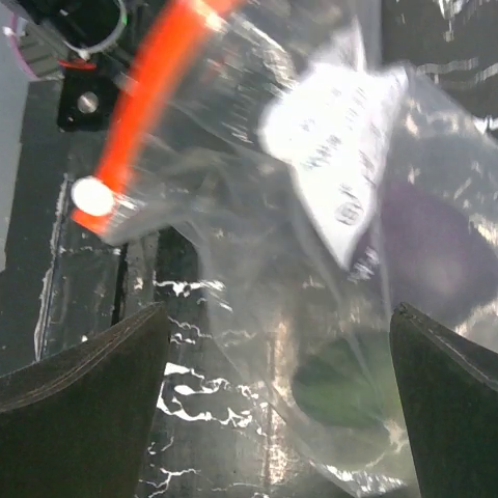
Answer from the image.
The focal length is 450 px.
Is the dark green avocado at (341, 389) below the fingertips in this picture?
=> Yes.
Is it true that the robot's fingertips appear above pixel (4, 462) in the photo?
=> Yes.
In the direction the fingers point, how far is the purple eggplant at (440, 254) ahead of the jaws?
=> The gripper's remaining advance to be level with the purple eggplant at (440, 254) is 11.4 centimeters.
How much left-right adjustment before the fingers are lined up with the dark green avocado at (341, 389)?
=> The sideways correction needed to align the end effector with the dark green avocado at (341, 389) is 4.2 centimeters to the right.
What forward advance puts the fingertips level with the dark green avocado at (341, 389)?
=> The axial distance from the jaws to the dark green avocado at (341, 389) is 4.5 centimeters.
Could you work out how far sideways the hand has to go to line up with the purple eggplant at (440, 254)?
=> The lateral shift required before the jaws line up with the purple eggplant at (440, 254) is 11.0 centimeters to the right.
